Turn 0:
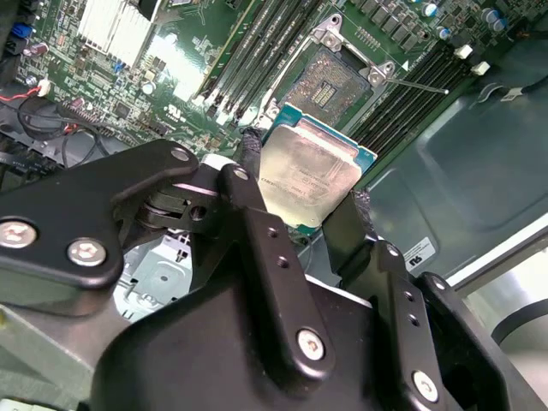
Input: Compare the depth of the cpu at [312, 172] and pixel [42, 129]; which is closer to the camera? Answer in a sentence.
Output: The cpu at [312, 172] is closer.
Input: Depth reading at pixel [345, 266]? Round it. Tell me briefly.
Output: 0.13 metres or so.
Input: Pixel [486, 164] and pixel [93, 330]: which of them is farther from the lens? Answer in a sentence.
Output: That would be pixel [486, 164].
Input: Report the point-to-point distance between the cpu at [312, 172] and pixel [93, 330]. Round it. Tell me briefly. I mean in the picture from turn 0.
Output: Looks like 0.10 metres.
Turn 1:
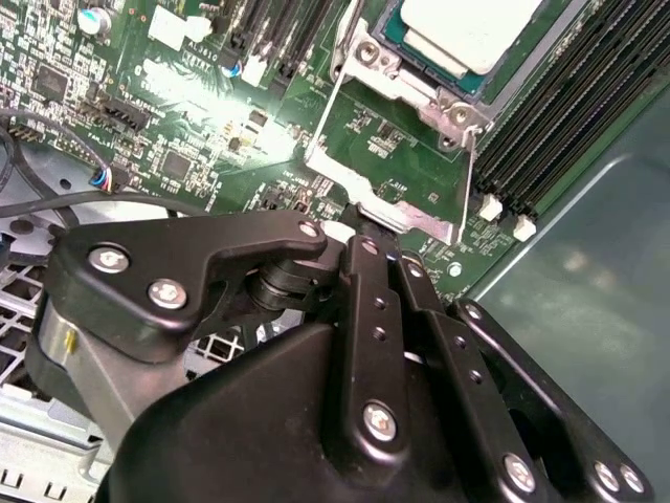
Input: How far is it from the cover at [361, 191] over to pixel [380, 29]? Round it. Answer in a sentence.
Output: They're about 0.06 metres apart.
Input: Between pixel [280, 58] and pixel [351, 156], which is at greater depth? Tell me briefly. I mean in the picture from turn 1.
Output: Looks like pixel [351, 156].
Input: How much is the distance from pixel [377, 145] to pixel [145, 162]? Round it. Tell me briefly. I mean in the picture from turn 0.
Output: Close to 0.25 metres.
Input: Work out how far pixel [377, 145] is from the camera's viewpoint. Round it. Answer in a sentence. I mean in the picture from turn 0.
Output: I'd say 0.30 metres.
